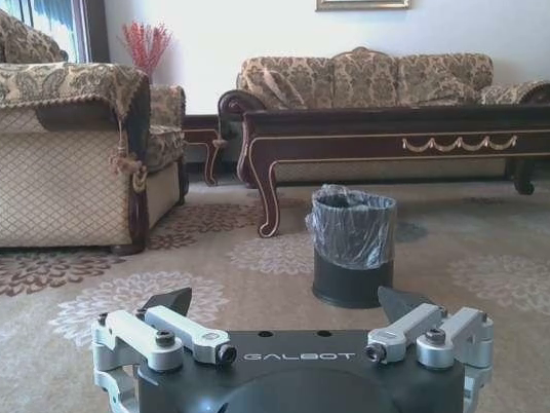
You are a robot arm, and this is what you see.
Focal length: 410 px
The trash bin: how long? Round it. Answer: 0.33 metres
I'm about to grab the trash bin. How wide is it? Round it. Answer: 0.20 metres
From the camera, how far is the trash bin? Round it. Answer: 0.99 metres
